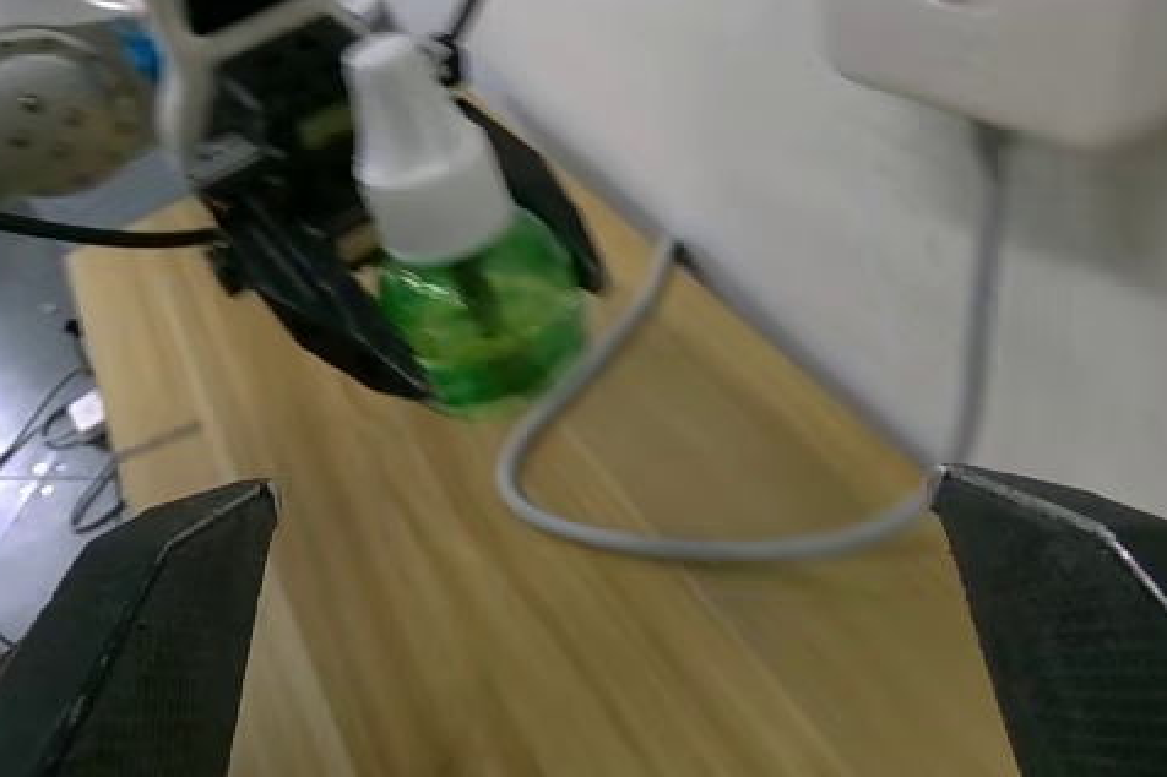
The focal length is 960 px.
Could you estimate how far the green bottle at column 481, row 292 is from the camera, in meters? Round it.
Answer: 0.21 metres.
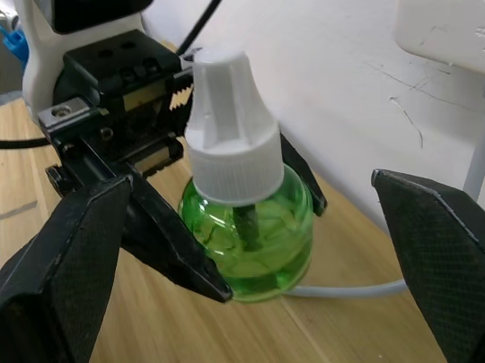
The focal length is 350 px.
Could you estimate how far the white cap at column 233, row 132 is from the camera, in meters? Round it.
Answer: 0.10 metres.
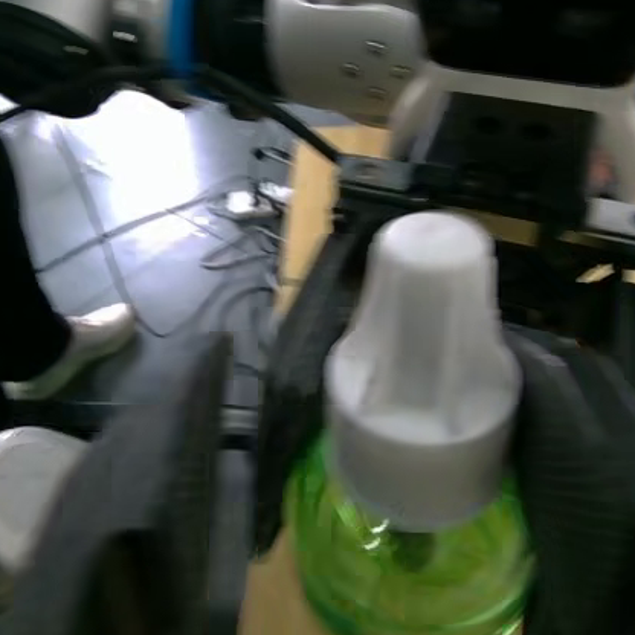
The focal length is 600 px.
Could you estimate how far the white-capped green bottle at column 406, row 519 is from the camera, in meters? Round it.
Answer: 0.09 metres.
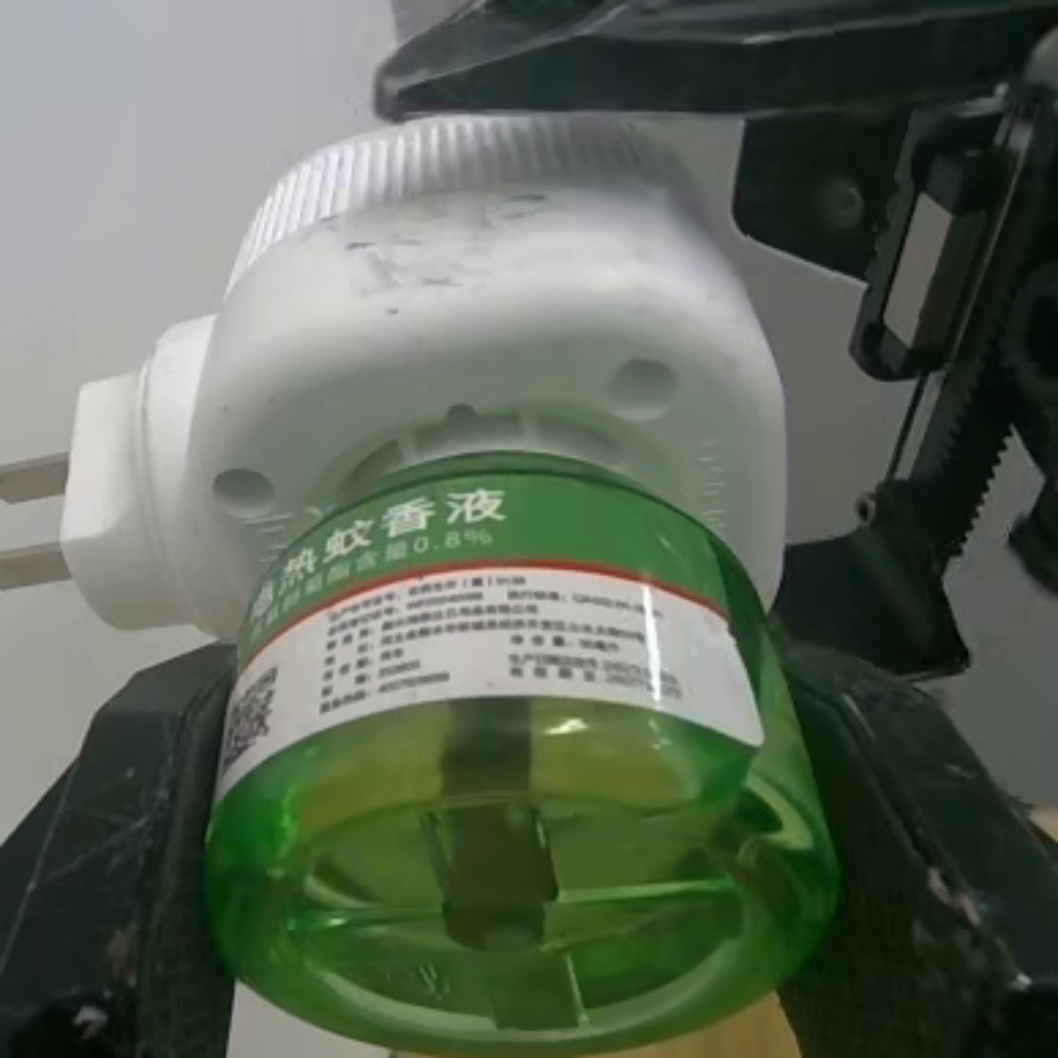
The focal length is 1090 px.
Could you estimate how far the green bottle at column 516, row 827 is from the camera, in meters? Round it.
Answer: 0.06 metres.
